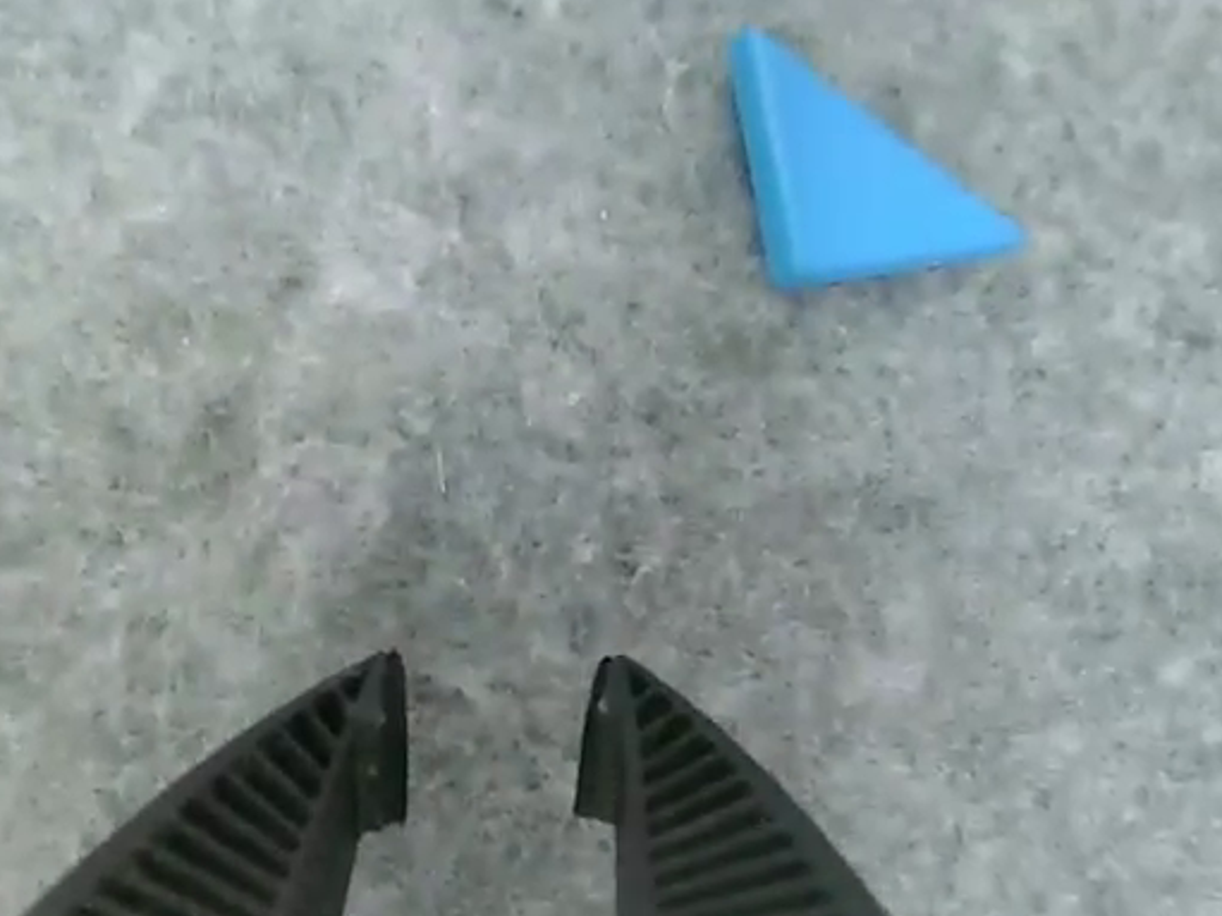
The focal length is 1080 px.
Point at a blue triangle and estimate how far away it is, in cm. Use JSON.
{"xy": [852, 178], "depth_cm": 14.6}
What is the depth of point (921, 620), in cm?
15.1
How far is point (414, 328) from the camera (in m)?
0.14
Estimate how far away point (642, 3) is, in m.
0.15
